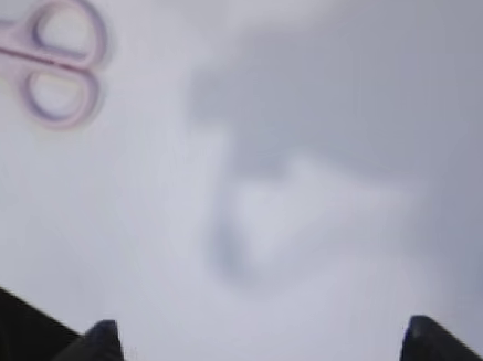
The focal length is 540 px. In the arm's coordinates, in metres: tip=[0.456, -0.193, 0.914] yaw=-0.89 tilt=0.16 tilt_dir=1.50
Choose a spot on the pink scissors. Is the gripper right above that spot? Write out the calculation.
Pink scissors: pixel (29, 46)
Spot straight below the gripper: (287, 193)
Error right in the image ≈ -0.110 m
Error up in the image ≈ 0.060 m
Image right, in the arm's axes = (cos(yaw), sin(yaw)) = (cos(-0.89), sin(-0.89)) = (0.629, -0.777)
Image up, in the arm's axes = (-sin(yaw), cos(yaw)) = (0.777, 0.629)
Move = error right × image right + error up × image up = -0.110 × (0.629, -0.777) + 0.060 × (0.777, 0.629) = (-0.023, 0.123) m
Goal = tip + move = (0.456, -0.193) + (-0.023, 0.123) = (0.433, -0.070) m
Length of the move = √((-0.023)² + 0.123²) = 0.125 m
Lined up (within 0.02 m)? 0.125 ≥ 0.02, so no
